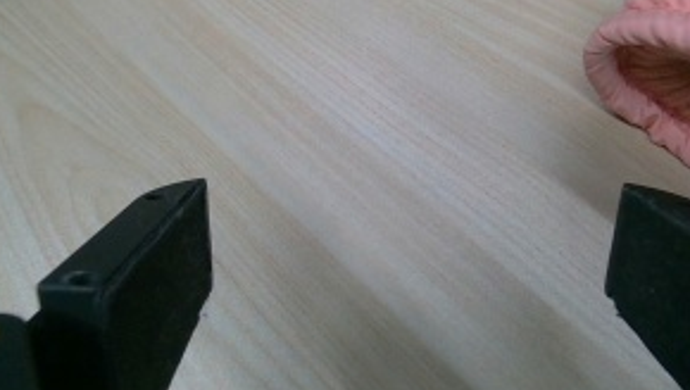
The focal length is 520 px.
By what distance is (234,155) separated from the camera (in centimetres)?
15.7

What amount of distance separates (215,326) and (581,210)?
10.0cm

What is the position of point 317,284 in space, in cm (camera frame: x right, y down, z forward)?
(-0.7, 2.3, 13.8)

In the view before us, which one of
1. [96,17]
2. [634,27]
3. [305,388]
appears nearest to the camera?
[634,27]

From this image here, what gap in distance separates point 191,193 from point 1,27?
165mm

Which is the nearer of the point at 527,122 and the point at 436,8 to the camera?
the point at 527,122

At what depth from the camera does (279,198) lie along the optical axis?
0.15 meters

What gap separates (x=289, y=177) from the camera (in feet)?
0.50

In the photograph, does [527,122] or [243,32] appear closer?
[527,122]

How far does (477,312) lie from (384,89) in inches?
2.83

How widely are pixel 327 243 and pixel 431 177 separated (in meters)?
0.03

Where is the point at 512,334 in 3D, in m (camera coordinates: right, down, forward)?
(0.040, 0.033, 0.125)

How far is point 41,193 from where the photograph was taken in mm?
163

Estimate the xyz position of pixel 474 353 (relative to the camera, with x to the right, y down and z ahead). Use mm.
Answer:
(31, 38, 124)

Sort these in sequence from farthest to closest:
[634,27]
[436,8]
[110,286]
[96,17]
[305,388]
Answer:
[96,17]
[436,8]
[305,388]
[634,27]
[110,286]

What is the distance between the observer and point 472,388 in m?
0.12

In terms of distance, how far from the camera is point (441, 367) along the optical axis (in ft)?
0.41

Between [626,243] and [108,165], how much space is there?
0.475ft

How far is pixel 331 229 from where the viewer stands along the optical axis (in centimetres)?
14.3

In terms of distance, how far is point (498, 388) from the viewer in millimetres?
121

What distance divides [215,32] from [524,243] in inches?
4.89

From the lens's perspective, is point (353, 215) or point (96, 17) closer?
point (353, 215)

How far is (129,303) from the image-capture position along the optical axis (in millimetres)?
68
